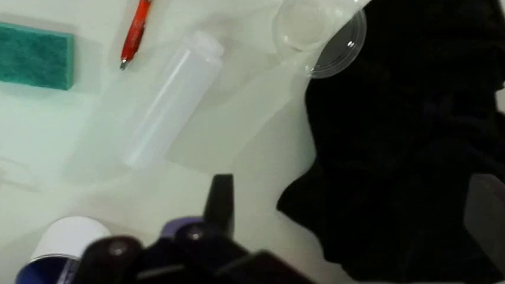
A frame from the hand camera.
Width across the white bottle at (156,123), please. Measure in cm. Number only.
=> 5
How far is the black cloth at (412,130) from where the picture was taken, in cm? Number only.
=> 51
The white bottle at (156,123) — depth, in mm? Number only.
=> 496
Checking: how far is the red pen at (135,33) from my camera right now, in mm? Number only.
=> 468
